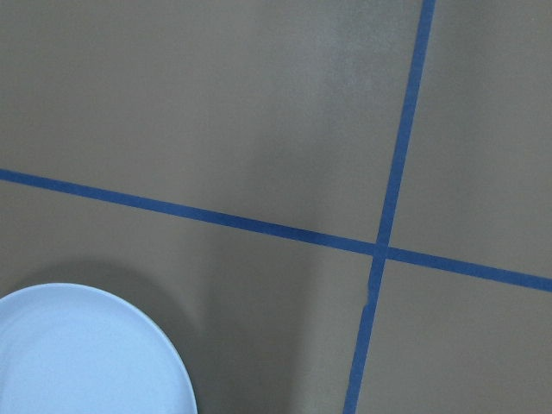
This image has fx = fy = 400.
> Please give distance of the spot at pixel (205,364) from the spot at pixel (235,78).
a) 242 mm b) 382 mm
a
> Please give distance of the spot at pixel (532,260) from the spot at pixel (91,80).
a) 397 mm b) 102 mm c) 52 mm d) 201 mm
a
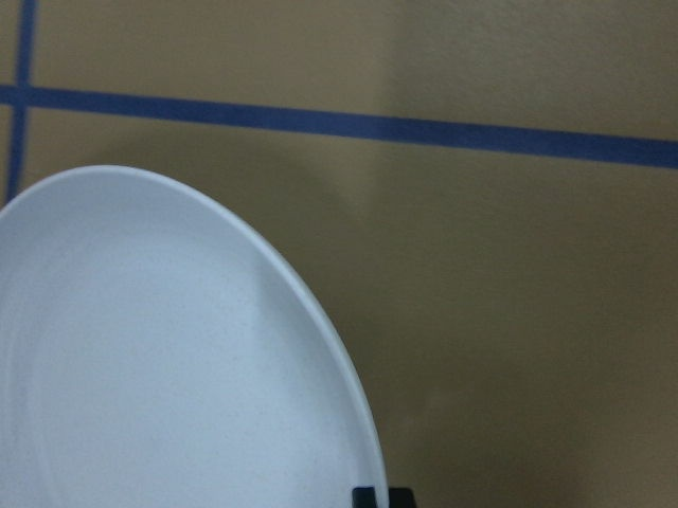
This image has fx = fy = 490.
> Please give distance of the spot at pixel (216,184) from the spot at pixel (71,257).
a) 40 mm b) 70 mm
b
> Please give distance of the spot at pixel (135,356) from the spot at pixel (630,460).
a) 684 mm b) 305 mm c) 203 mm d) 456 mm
c
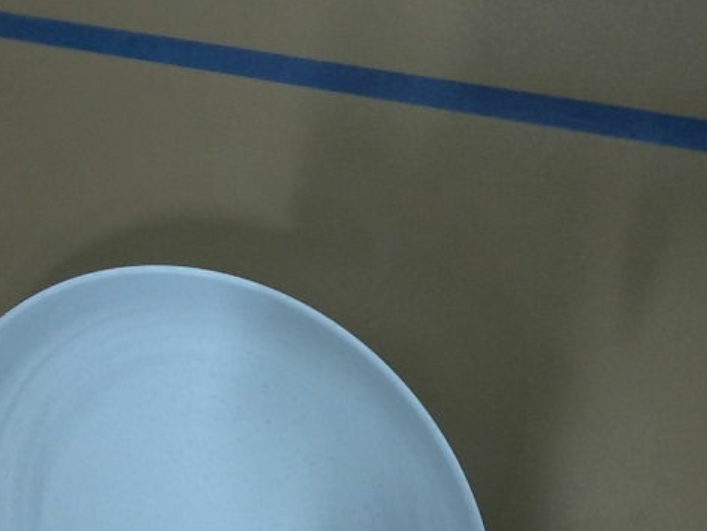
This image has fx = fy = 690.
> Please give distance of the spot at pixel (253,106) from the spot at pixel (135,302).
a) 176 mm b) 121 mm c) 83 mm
c
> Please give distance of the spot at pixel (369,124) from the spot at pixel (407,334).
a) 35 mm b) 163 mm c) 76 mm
c
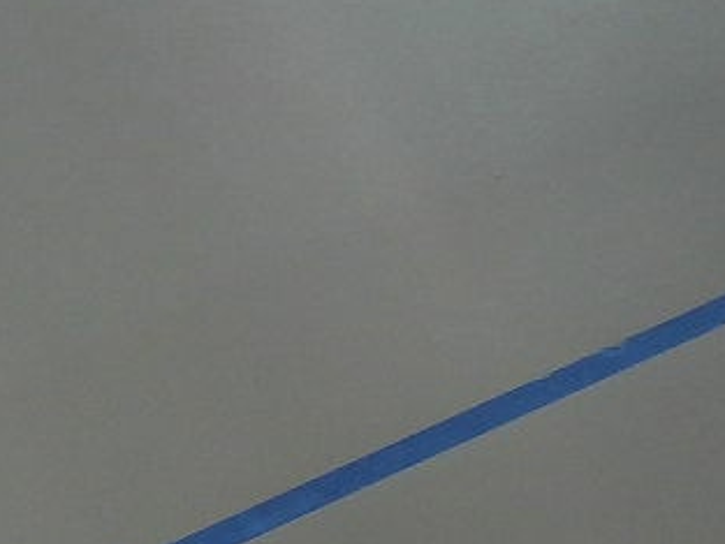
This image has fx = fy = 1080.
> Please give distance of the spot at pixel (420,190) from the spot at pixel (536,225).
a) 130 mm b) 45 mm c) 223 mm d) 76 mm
b
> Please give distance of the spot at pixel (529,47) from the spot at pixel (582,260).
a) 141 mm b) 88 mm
b
